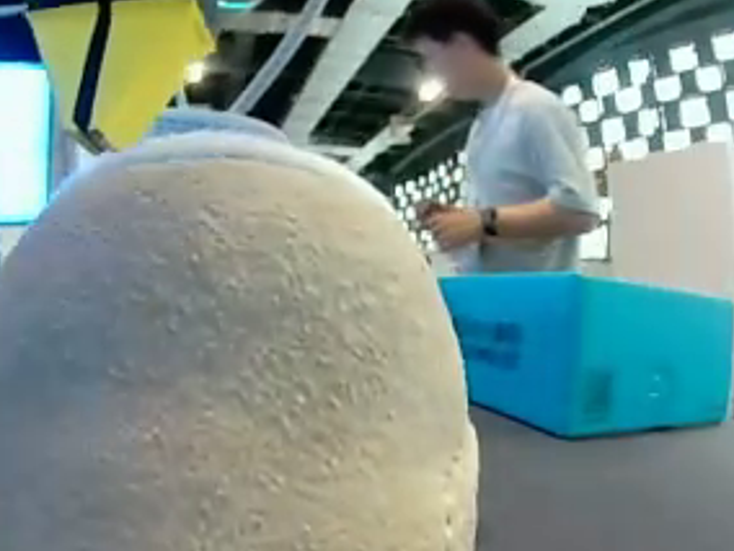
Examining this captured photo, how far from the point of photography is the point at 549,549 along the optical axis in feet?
0.747

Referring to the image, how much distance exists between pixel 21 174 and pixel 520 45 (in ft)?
20.023

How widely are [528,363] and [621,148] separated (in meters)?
6.362

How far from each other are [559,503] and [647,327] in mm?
265

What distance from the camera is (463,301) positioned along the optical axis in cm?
62.4

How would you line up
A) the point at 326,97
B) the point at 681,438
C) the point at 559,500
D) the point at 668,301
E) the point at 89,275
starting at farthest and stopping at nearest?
the point at 326,97
the point at 668,301
the point at 681,438
the point at 559,500
the point at 89,275

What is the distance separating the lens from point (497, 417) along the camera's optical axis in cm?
52.4

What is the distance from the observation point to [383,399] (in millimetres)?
63

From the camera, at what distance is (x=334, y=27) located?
6.254 metres

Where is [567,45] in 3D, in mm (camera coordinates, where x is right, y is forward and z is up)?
(2632, 6126, 2967)

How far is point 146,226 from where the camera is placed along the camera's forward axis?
58mm

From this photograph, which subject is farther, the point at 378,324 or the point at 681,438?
the point at 681,438

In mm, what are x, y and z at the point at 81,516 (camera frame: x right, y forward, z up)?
(-29, 46, -24)

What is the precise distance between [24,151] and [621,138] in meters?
6.136

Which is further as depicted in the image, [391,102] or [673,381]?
[391,102]

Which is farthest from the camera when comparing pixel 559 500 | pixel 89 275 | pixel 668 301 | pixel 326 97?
pixel 326 97

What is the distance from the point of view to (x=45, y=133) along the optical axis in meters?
1.677

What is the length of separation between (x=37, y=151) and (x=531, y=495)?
192.9cm

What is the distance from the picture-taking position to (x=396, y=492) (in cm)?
6.0

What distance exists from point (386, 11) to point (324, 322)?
6484 mm

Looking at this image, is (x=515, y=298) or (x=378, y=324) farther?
(x=515, y=298)

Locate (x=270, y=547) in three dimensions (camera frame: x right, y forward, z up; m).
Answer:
(-0.009, 0.050, -0.027)

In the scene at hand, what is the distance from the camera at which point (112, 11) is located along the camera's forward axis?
0.110m
